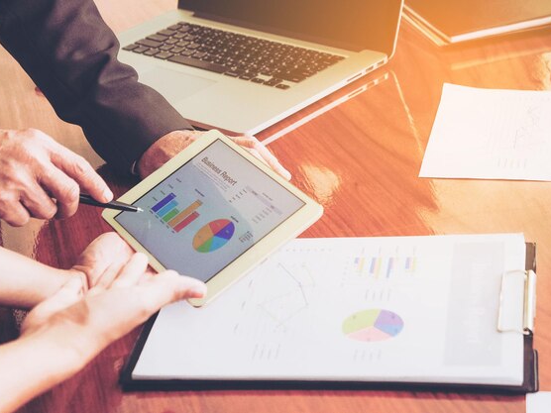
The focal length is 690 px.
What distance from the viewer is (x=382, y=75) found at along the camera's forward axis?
1.09 meters

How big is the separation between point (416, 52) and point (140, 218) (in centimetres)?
59

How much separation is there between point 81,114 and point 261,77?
28cm

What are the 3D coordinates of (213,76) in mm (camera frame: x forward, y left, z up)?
(1092, 98, 206)

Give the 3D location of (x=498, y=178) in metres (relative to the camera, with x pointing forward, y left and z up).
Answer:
(0.82, -0.26, 0.03)

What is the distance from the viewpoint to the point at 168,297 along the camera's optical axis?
0.61 metres

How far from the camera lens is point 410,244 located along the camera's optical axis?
71 cm

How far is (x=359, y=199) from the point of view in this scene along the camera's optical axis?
823 mm

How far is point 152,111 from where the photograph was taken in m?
0.94

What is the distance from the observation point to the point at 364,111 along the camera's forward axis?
3.28ft

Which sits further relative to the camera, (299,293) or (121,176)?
(121,176)

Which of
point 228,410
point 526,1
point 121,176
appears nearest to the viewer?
point 228,410

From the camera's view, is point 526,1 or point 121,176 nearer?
point 121,176

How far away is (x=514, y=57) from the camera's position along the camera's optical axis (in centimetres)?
108

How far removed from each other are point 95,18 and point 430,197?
0.57m

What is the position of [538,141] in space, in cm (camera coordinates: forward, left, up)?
(87, -33, 8)

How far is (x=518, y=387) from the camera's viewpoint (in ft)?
1.82

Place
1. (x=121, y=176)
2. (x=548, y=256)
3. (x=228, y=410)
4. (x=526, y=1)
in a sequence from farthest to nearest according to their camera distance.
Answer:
(x=526, y=1) > (x=121, y=176) > (x=548, y=256) > (x=228, y=410)

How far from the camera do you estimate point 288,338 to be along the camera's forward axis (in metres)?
0.62

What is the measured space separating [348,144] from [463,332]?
0.40 meters

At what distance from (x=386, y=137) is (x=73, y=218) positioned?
423mm

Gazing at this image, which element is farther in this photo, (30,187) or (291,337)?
(30,187)

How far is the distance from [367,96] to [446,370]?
0.56 m
